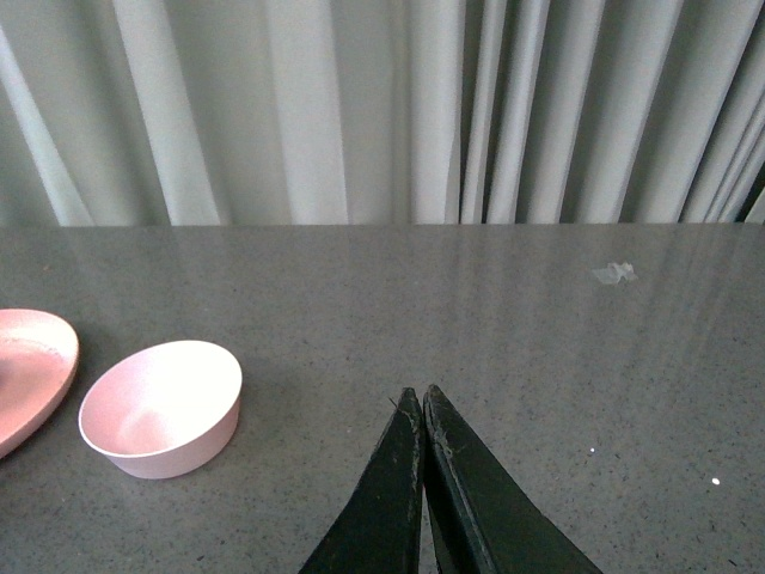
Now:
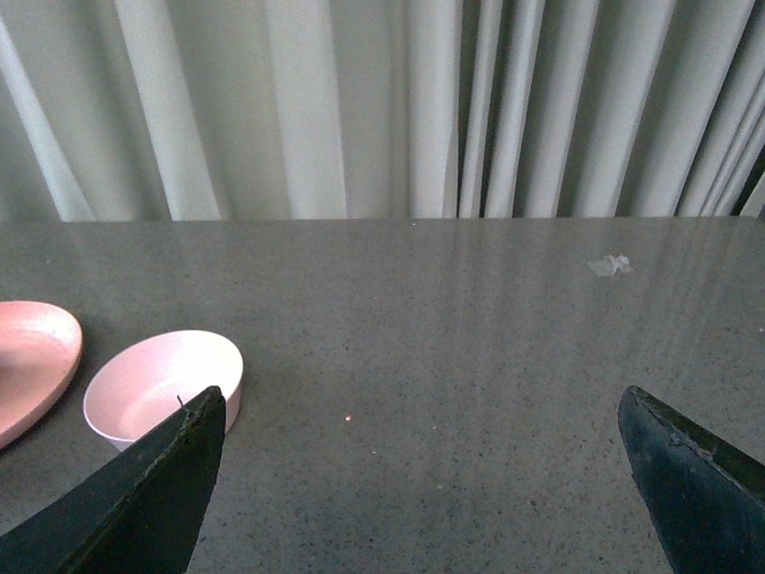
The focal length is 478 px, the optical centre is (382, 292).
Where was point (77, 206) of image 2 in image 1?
[75, 210]
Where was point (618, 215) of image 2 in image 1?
[622, 222]
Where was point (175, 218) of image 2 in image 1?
[174, 223]
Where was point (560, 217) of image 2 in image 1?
[563, 223]
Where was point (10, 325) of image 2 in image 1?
[6, 334]
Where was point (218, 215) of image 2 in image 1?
[217, 220]
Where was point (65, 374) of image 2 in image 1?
[61, 385]
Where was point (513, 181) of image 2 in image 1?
[516, 187]
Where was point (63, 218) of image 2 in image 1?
[62, 222]
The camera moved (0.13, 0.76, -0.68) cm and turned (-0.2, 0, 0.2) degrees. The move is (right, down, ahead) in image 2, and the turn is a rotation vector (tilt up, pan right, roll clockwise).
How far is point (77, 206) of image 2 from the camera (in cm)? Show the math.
Match in image 1: (75, 210)
Lens distortion: small
Without the rotation = (75, 210) rotated by (0.2, 0, -0.2) degrees = (75, 209)
Shift in y = 209 - 206 = 3 px, too small to triangulate
Depth by eye ≈ 70.6 cm
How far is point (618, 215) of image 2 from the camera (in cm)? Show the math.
Match in image 1: (622, 222)
Lens distortion: small
Without the rotation = (622, 222) rotated by (0.2, 0, -0.2) degrees = (622, 219)
Shift in x = 622 - 618 = 4 px, too small to triangulate
Depth by eye ≈ 72.6 cm
